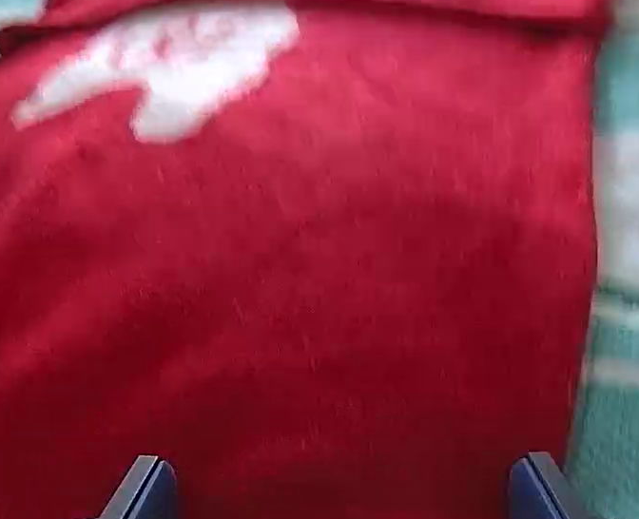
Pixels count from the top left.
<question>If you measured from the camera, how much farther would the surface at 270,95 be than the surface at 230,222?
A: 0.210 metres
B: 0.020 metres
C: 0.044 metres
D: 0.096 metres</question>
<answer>C</answer>
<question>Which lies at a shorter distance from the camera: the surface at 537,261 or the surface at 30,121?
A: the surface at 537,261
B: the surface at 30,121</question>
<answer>A</answer>
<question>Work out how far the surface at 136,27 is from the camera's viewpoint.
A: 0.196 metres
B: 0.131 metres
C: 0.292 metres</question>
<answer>C</answer>
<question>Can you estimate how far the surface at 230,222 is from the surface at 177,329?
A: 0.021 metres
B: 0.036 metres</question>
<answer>B</answer>
